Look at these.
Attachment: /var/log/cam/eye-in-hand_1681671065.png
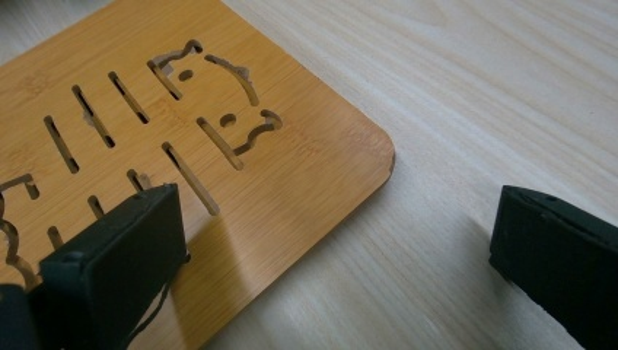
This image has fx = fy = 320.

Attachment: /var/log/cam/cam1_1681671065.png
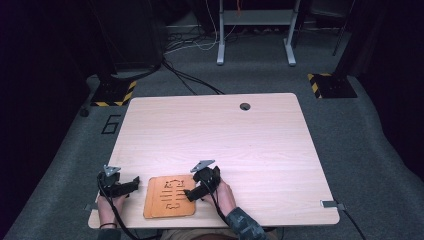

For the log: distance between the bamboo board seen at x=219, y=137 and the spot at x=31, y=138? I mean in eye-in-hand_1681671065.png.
7.0 cm

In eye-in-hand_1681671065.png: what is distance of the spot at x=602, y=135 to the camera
10.8 cm

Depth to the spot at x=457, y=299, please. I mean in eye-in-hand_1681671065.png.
9.2 cm

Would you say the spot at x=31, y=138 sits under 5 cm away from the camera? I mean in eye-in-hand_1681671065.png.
No

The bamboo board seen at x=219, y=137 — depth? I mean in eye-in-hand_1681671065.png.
10.4 cm

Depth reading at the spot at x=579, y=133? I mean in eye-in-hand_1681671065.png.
10.9 cm

